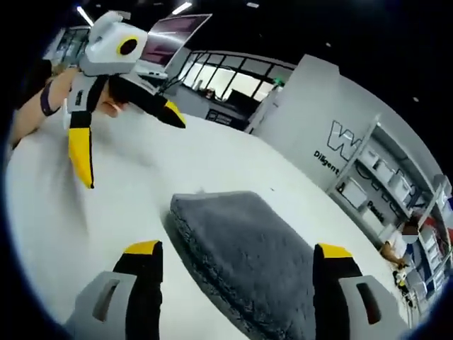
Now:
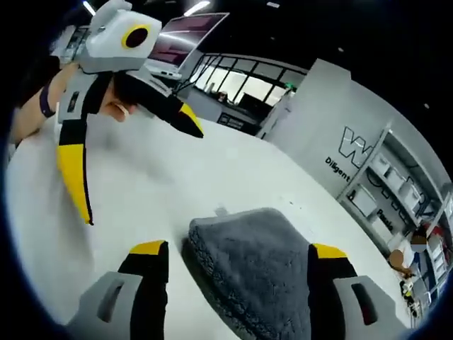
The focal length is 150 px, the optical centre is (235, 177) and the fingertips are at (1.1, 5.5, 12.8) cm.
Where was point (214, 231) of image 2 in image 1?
[194, 206]
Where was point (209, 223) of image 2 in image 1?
[190, 198]
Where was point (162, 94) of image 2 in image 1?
[149, 93]
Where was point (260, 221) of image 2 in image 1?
[240, 202]
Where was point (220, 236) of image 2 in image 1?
[201, 212]
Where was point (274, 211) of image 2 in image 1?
[253, 195]
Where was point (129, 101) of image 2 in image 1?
[121, 100]
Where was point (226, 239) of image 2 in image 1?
[207, 215]
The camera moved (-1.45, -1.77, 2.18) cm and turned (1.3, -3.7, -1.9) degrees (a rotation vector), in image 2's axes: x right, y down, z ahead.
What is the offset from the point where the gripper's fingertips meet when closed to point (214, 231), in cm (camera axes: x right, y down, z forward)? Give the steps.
In image 1: (194, 206)
Lens distortion: small
Without the rotation = (194, 206) rotated by (-1.3, 3.7, 1.9) degrees = (203, 208)
Disparity in y = 208 - 231 = -23 px
Pixels from centre = 208 - 177 = 31 px
Depth = (focal length * move down - pixels from centre * move ahead) / disparity = (150 * (-1.77) - 31 * 2.18) / (-23) = (-265.5 - 67.58) / (-23) = -333.08 / (-23) = 14.5 cm
Right of the camera ≈ -2.2 cm
Down from the camera ≈ 5.5 cm
Offset = (right, down, depth) - fingertips = (-2.2, 5.5, 14.5) - (1.1, 5.5, 12.8) = (-3.3, 0.0, 1.7) cm
Between the fingers? no
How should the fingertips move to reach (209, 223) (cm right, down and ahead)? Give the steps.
In image 1: (190, 198)
Lens distortion: small
Without the rotation = (190, 198) rotated by (-1.3, 3.7, 1.9) degrees = (200, 200)
Disparity in y = 200 - 223 = -23 px
Pixels from centre = 200 - 177 = 23 px
Depth = (focal length * move down - pixels from centre * move ahead) / disparity = (150 * (-1.77) - 23 * 2.18) / (-23) = (-265.5 - 50.14) / (-23) = -315.64 / (-23) = 13.7 cm
Right of the camera ≈ -2.4 cm
Down from the camera ≈ 4.4 cm
Offset = (right, down, depth) - fingertips = (-2.4, 4.4, 13.7) - (1.1, 5.5, 12.8) = (-3.5, -1.1, 0.9) cm
Between the fingers? maybe
